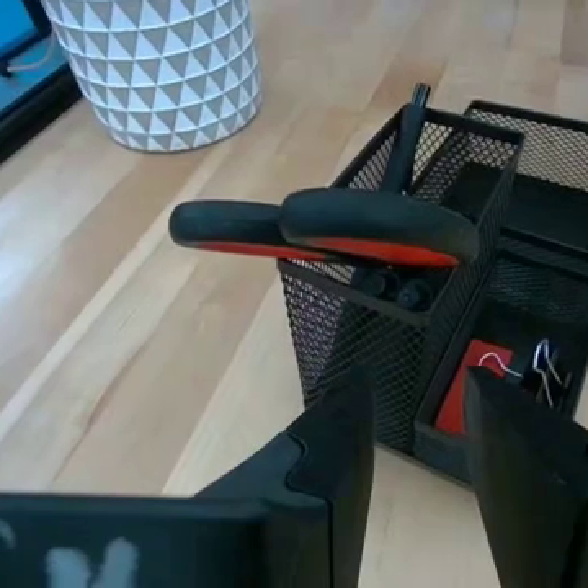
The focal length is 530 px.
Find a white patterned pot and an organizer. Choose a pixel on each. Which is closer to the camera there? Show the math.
White patterned pot: pixel (160, 54), depth ≈ 32.9 cm
Organizer: pixel (356, 332), depth ≈ 17.4 cm
Depths: 17.4 < 32.9
Closer: organizer
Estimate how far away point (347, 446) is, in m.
0.070
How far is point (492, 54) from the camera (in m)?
0.469
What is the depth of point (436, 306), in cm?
15.8
